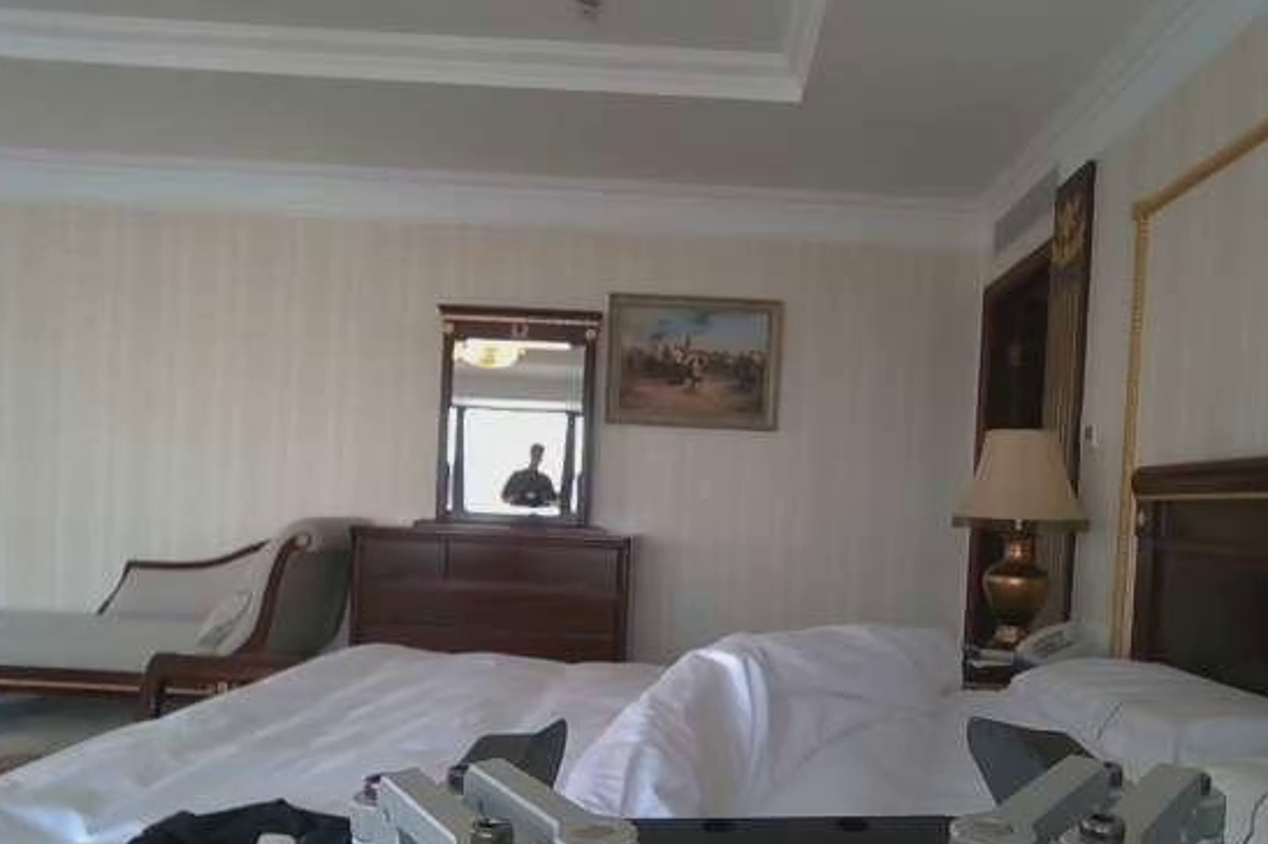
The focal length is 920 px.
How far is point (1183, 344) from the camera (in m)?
2.457
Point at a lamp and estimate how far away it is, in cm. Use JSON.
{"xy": [1021, 488], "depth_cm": 289.3}
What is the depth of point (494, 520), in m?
4.197
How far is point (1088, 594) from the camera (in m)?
2.976
